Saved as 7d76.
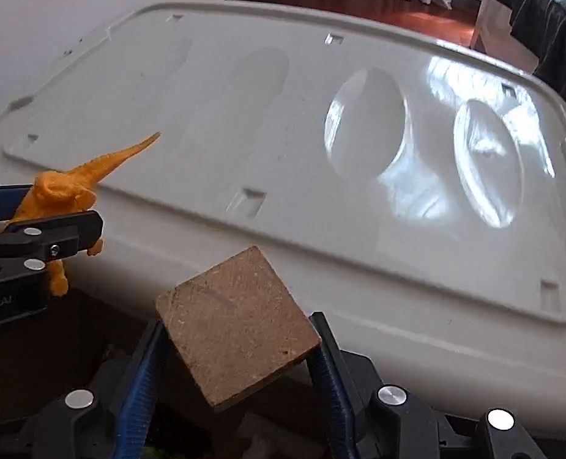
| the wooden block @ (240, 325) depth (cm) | 10 |
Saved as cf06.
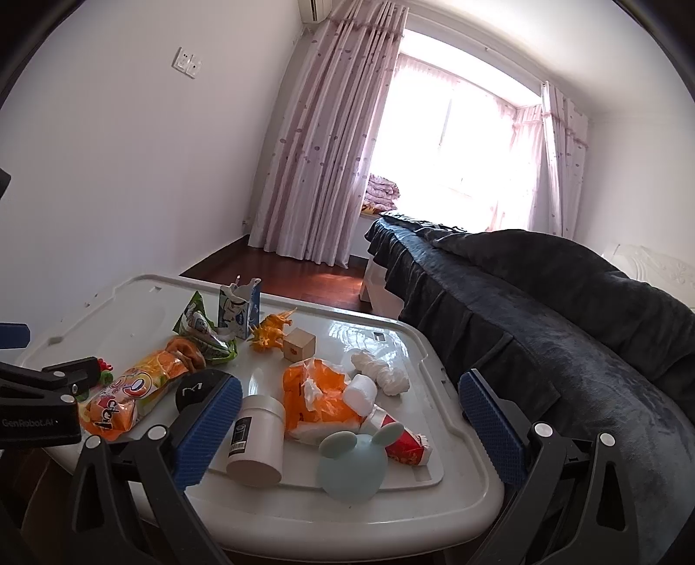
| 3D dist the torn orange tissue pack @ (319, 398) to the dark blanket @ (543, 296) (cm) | 46 |
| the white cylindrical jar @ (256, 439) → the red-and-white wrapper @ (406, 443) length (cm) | 15 |
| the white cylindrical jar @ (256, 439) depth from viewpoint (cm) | 18 |
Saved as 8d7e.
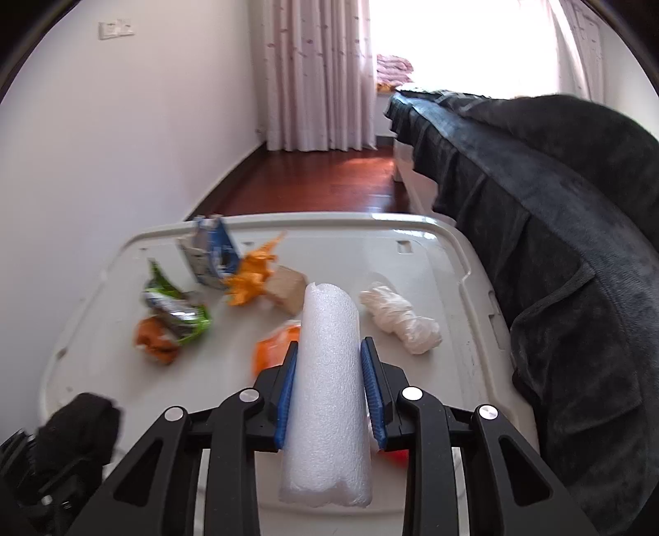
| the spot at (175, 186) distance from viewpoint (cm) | 85 |
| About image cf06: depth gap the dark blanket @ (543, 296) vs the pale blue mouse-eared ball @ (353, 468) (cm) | 24 |
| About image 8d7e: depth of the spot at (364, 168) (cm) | 143 |
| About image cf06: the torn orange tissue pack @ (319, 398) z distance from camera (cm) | 25 |
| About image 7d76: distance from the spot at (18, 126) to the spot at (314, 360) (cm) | 37 |
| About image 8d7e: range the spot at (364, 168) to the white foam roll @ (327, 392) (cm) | 156 |
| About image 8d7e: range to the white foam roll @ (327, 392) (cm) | 9 |
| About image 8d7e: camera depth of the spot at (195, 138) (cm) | 91 |
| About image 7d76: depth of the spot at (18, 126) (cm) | 30 |
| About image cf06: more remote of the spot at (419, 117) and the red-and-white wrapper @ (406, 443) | spot at (419, 117) |
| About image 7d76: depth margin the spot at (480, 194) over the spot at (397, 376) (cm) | 9 |
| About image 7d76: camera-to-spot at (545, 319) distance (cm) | 20 |
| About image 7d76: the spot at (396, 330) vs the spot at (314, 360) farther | spot at (396, 330) |
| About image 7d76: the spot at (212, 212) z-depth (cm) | 24 |
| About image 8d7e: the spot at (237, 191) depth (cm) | 132 |
